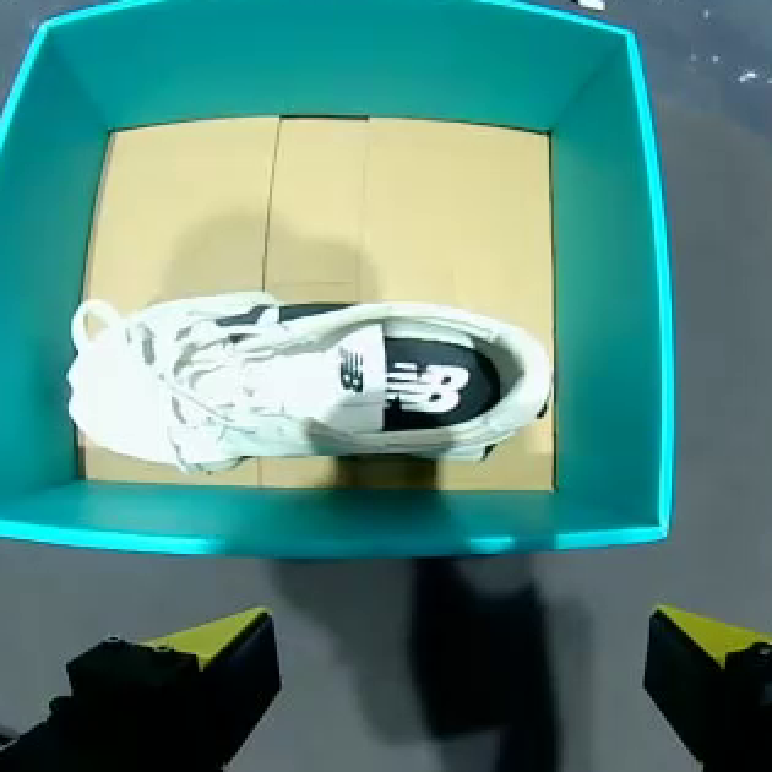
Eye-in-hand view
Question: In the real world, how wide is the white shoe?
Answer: 0.071 m

